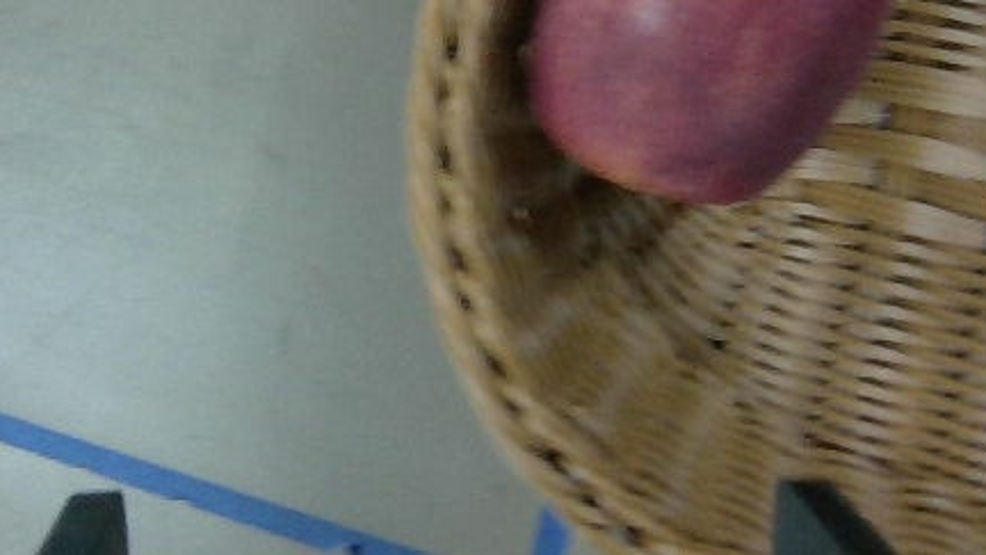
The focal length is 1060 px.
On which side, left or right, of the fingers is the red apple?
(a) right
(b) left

(a) right

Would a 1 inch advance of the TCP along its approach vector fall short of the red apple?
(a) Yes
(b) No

(a) Yes

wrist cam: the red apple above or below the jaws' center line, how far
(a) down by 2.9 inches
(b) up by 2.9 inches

(b) up by 2.9 inches

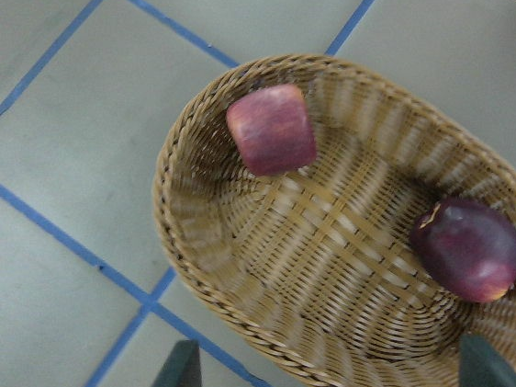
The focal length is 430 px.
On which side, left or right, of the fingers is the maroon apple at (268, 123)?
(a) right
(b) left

(b) left

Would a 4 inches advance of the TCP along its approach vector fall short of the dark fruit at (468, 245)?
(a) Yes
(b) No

(a) Yes

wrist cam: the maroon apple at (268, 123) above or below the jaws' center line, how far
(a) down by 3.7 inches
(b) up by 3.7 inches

(b) up by 3.7 inches

